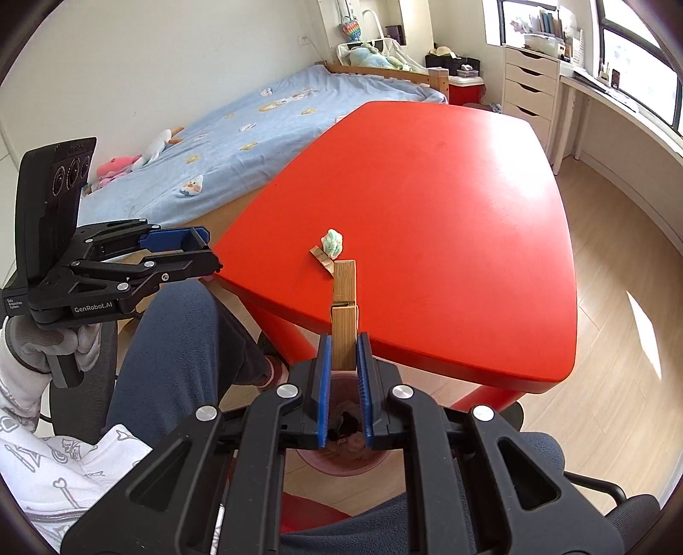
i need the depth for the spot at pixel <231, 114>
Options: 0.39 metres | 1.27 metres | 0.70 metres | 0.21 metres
1.27 metres
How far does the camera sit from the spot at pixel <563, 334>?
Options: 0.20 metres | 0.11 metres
0.20 metres
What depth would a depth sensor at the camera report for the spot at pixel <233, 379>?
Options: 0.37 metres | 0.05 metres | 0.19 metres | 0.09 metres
0.37 metres
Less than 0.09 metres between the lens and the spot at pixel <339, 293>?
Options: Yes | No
No
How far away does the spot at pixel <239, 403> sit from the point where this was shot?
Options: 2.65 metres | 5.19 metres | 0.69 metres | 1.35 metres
0.69 metres
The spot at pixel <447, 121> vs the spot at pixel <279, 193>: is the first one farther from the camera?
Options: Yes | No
Yes
